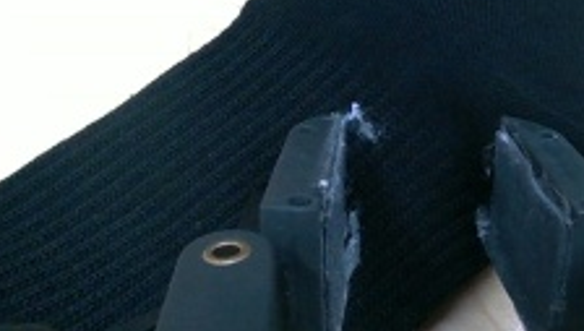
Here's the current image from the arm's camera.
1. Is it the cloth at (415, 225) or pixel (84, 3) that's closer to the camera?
The cloth at (415, 225).
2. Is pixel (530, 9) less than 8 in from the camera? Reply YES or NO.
YES.
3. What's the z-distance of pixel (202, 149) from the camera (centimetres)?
11.0 cm.
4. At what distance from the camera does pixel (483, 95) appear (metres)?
0.108 m.
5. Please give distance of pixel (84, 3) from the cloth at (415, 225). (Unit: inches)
4.1 in.
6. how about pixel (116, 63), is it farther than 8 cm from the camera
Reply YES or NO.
YES.
